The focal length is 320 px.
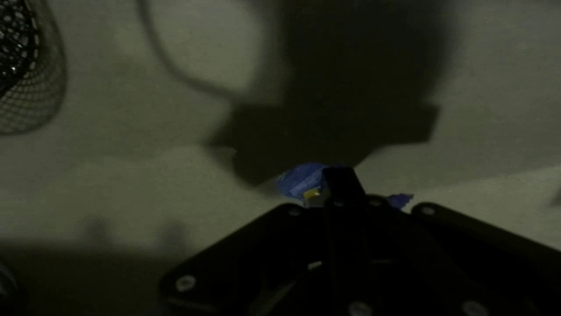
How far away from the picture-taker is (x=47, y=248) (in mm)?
354

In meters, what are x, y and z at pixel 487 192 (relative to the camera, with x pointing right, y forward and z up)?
(0.157, 0.248, -0.025)

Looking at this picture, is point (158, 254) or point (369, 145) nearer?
point (369, 145)

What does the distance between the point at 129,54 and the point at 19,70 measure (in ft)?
0.244

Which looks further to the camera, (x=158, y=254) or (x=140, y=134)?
(x=158, y=254)

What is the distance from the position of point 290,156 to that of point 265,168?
23 millimetres

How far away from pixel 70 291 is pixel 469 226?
481 millimetres

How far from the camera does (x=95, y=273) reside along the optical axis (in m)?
0.382

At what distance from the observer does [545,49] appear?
0.580 feet

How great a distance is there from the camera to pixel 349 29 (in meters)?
0.178

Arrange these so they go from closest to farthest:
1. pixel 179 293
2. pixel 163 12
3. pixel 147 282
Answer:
pixel 179 293, pixel 163 12, pixel 147 282

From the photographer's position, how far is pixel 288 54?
7.47 inches

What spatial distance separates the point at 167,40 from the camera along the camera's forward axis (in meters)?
0.191

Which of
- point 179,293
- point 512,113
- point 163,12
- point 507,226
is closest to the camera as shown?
point 179,293

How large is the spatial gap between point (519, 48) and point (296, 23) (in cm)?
12.4

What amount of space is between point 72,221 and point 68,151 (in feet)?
0.327

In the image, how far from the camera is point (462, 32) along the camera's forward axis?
174 millimetres

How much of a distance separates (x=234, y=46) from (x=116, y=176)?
160 millimetres

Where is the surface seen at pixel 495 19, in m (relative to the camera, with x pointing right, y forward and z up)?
(0.112, 0.169, 0.073)

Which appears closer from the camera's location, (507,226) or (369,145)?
(369,145)

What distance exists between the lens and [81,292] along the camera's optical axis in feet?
1.373

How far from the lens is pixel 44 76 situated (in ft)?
0.698

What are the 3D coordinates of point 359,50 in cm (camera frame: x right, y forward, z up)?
(4.4, 18.5, 6.2)
